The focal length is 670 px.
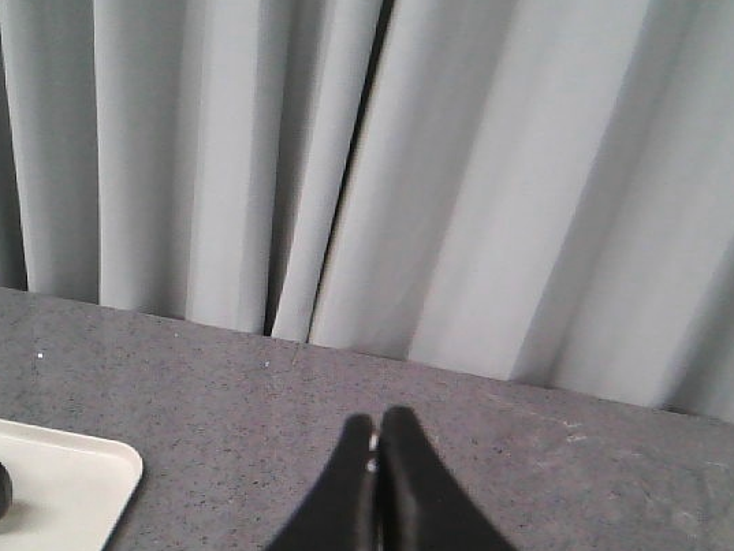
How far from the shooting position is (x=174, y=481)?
571 millimetres

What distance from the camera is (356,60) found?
604 millimetres

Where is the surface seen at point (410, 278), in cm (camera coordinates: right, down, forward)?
(4.9, 0.3, 75.2)

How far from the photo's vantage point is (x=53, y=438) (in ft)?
1.898

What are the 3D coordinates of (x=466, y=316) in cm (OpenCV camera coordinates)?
(11.3, 4.6, 75.9)

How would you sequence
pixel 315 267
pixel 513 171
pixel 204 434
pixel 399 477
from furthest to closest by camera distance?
pixel 315 267 → pixel 513 171 → pixel 204 434 → pixel 399 477

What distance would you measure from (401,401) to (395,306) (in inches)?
4.45

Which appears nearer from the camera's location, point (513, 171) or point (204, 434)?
point (204, 434)

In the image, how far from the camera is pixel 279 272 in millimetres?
739

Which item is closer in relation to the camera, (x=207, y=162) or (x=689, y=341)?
(x=207, y=162)

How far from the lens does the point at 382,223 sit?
0.685 metres

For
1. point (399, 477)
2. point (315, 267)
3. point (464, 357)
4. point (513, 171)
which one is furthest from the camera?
point (464, 357)

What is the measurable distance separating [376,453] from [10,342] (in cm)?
69.6

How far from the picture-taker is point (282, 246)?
0.723 metres

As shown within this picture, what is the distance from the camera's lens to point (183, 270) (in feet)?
2.533

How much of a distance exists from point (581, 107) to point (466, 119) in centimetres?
10.9

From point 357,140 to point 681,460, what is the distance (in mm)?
466

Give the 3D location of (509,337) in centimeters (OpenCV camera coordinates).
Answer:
(15.7, 6.8, 74.0)

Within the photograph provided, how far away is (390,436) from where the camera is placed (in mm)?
102

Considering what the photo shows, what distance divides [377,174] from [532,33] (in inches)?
7.42

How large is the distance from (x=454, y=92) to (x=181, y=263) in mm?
360

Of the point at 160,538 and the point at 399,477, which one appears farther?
the point at 160,538

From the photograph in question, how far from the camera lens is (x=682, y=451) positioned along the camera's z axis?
0.707 meters
